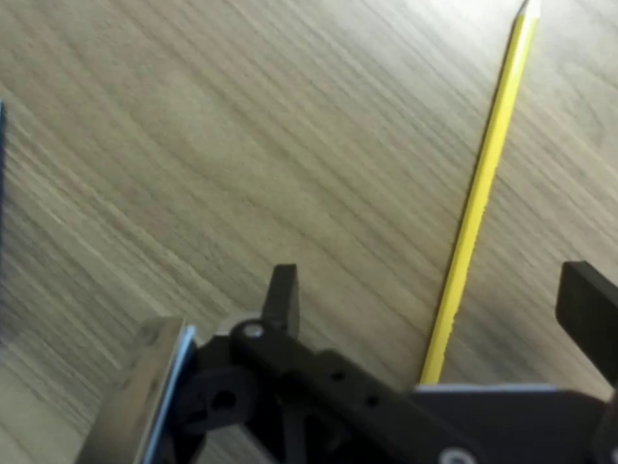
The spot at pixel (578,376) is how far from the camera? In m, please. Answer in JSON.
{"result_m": 0.201}
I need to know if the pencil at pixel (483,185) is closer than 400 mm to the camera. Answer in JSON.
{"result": true}
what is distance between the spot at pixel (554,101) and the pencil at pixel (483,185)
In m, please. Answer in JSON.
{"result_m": 0.042}
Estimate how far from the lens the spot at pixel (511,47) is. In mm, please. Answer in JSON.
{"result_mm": 175}
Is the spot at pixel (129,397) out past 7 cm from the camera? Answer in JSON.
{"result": true}
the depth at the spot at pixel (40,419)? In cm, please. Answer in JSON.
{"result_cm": 24.5}
